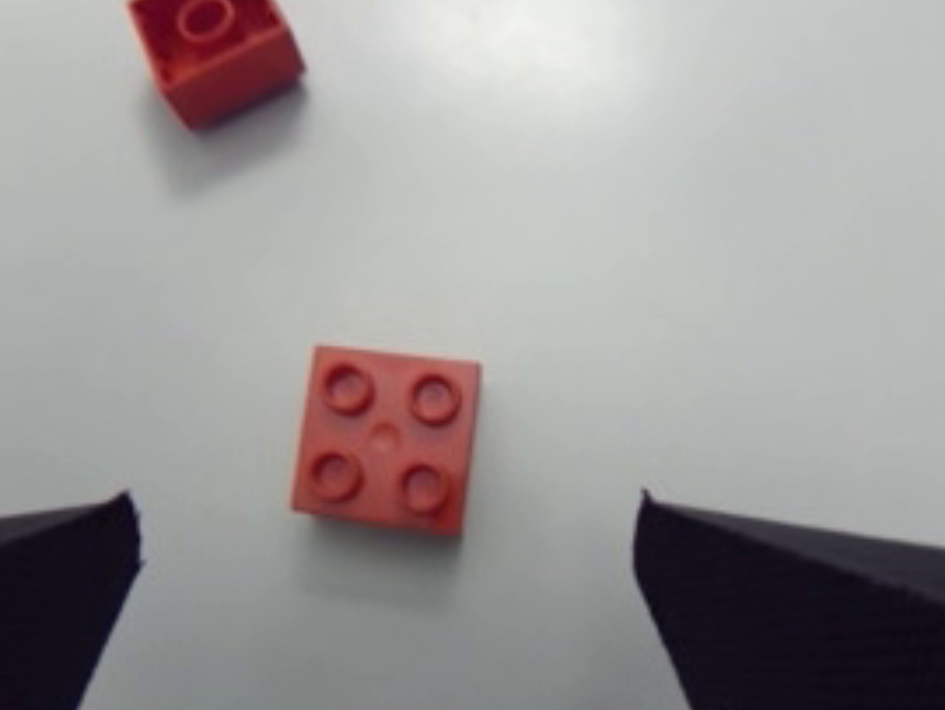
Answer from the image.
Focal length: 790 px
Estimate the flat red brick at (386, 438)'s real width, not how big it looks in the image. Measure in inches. 1.2 inches
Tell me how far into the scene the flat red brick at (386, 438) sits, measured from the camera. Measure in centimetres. 14.3 centimetres
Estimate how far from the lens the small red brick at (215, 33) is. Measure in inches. 6.6 inches
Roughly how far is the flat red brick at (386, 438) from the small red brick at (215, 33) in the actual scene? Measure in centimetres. 9.7 centimetres
